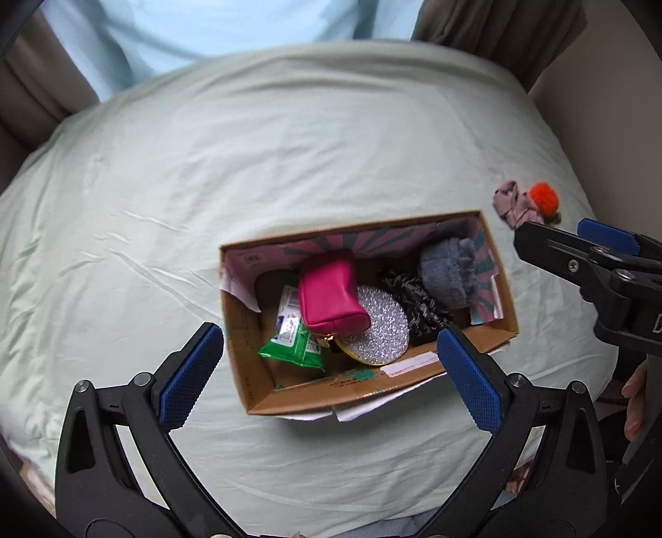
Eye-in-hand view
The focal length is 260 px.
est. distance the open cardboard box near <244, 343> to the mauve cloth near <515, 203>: 45.6 cm
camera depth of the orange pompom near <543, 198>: 33.2 cm
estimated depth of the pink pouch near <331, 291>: 25.3 cm
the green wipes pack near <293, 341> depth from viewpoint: 26.1 cm
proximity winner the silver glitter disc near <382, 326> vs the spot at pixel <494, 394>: the spot at pixel <494, 394>
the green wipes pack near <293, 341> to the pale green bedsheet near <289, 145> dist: 28.2 cm
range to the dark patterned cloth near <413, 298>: 29.2 cm
